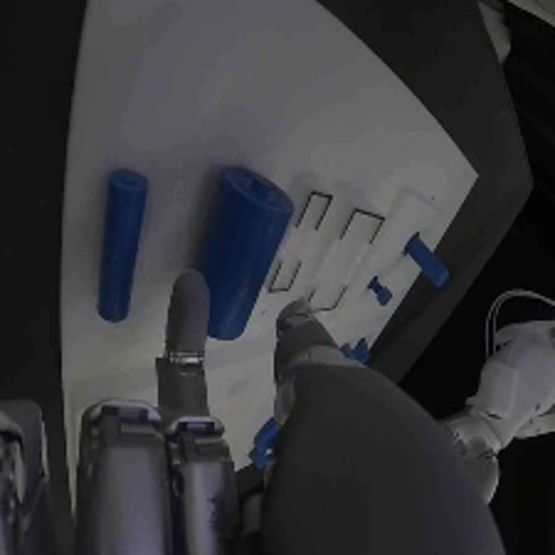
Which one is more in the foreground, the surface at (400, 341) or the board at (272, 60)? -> The board at (272, 60), it seems.
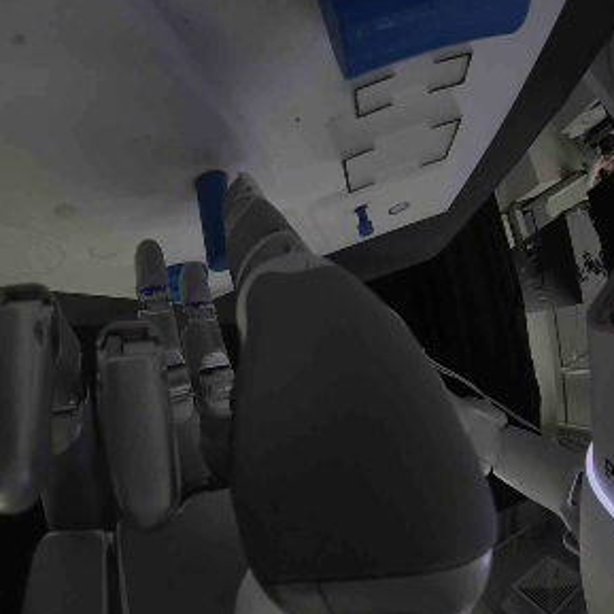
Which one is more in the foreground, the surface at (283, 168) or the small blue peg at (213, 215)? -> The small blue peg at (213, 215), it seems.
